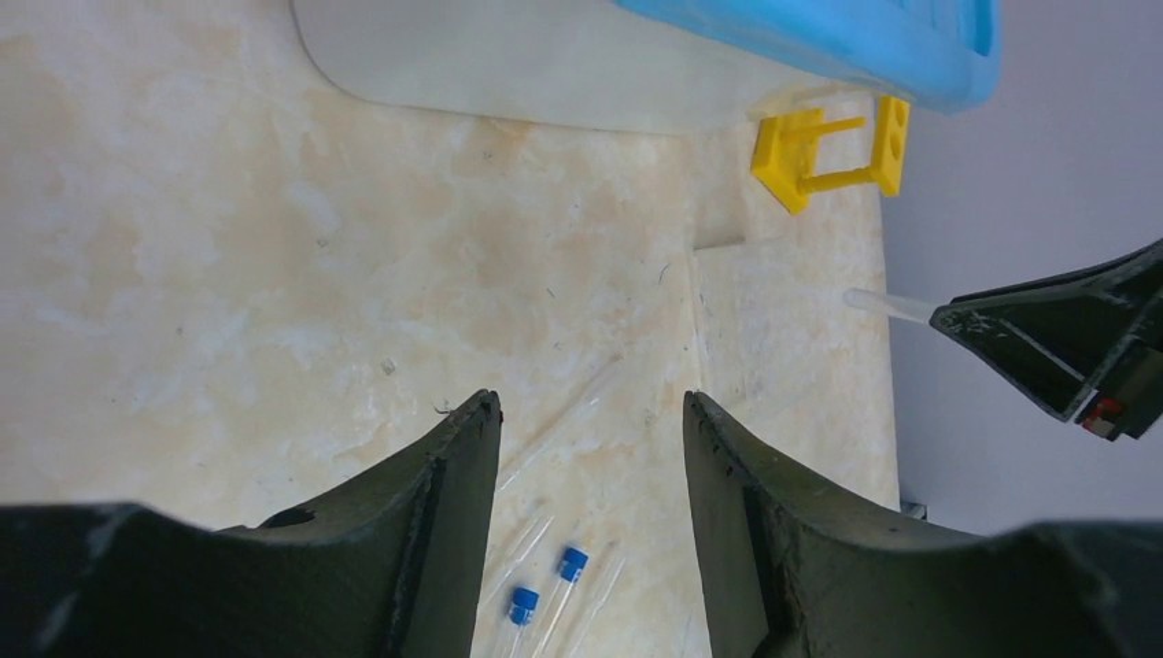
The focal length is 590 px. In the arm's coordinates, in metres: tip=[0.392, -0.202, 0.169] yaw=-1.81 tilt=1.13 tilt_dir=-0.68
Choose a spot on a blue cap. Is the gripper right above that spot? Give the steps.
Blue cap: at (527, 596)
Going straight down, the gripper lands at: (358, 394)
Error right in the image ~ 0.095 m
Error up in the image ~ -0.112 m
Image right, in the arm's axes = (cos(yaw), sin(yaw)) = (cos(-1.81), sin(-1.81)) = (-0.237, -0.972)
Image up, in the arm's axes = (-sin(yaw), cos(yaw)) = (0.972, -0.237)
Move = error right * image right + error up * image up = 0.095 * (-0.237, -0.972) + (-0.112) * (0.972, -0.237) = (-0.131, -0.066) m
Target = tip + move = (0.392, -0.202) + (-0.131, -0.066) = (0.261, -0.268) m
Distance to move = sqrt((-0.131)**2 + (-0.066)**2) = 0.147 m
Lined up (within 0.02 m)? 0.147 >= 0.02, so no
